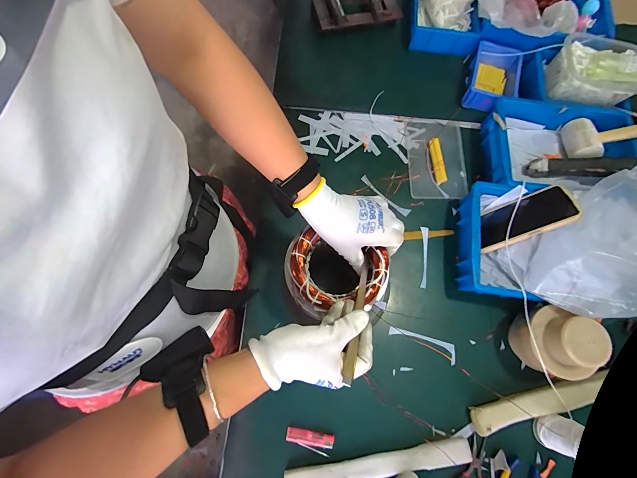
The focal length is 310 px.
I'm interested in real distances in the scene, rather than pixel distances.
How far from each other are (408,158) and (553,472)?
0.613 m

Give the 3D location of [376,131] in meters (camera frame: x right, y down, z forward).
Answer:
(0.128, -0.236, 0.681)

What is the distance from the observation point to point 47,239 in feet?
0.531

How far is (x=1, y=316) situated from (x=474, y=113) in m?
0.810

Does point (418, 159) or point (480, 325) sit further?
point (418, 159)

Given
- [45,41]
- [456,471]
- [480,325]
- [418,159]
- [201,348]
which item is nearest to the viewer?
[45,41]

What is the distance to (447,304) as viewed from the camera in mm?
586

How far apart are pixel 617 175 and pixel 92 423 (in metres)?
0.757

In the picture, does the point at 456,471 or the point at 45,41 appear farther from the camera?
the point at 456,471

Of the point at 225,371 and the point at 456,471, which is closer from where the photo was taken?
the point at 225,371

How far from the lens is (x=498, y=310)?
0.581 m

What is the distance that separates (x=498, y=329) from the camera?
22.55 inches

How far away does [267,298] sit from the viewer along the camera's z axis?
57.6 centimetres

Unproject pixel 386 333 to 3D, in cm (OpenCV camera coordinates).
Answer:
(12.4, 17.0, 56.4)

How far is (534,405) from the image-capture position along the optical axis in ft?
1.693

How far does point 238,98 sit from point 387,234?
0.234 metres

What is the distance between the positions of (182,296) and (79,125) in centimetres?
18.0

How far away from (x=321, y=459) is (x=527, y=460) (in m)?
0.344

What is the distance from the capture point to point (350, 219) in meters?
0.393

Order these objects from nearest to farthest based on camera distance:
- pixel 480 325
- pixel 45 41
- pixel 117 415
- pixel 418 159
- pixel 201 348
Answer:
pixel 45 41
pixel 117 415
pixel 201 348
pixel 480 325
pixel 418 159

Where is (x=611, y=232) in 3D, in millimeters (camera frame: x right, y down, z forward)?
(492, -10, 520)

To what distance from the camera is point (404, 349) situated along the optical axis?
56.0 cm

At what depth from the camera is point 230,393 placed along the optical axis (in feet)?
0.951
